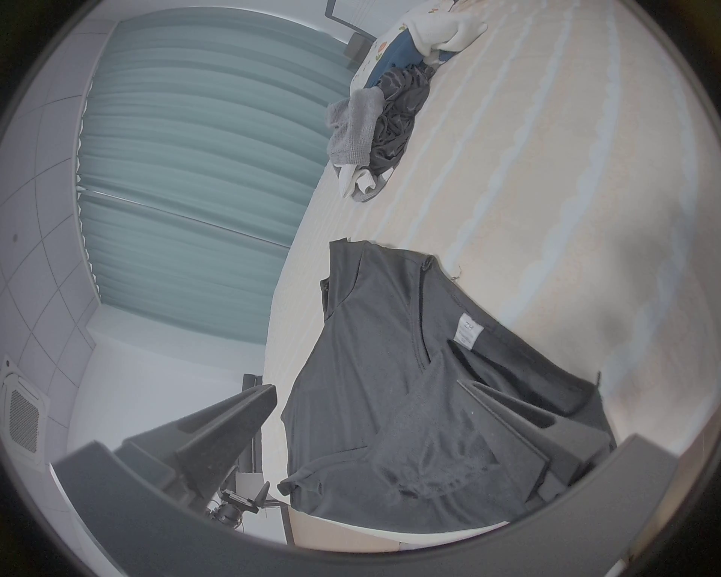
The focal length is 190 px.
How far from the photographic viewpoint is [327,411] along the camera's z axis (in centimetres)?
29.6

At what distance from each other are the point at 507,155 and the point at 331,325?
34.6 cm

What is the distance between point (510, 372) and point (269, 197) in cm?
175.3

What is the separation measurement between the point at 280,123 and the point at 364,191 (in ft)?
4.53

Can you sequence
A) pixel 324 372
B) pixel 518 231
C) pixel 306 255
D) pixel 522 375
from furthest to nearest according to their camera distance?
pixel 306 255 → pixel 324 372 → pixel 518 231 → pixel 522 375

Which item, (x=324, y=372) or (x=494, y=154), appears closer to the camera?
(x=494, y=154)

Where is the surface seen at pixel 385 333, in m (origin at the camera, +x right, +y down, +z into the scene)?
(0.030, 0.052, 0.224)

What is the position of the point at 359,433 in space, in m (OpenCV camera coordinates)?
(-0.001, 0.185, 0.215)

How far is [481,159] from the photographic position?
157 millimetres

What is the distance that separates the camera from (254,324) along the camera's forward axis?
2334 mm

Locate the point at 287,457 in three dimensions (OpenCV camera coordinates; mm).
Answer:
(-210, 490, 435)

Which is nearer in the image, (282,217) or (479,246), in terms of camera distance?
(479,246)

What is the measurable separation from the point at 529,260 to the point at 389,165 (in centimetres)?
28.2

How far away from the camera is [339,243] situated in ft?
1.23

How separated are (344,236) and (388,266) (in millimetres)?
228

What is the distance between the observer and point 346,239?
0.38 metres

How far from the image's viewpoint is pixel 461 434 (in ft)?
0.38

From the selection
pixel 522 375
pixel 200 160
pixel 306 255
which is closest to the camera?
pixel 522 375

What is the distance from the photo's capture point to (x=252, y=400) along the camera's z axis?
6.9 centimetres

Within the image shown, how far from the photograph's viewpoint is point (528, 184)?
0.372 feet

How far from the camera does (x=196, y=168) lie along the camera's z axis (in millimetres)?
1076

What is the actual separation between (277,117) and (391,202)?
1469 mm

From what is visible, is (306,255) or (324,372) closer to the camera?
(324,372)
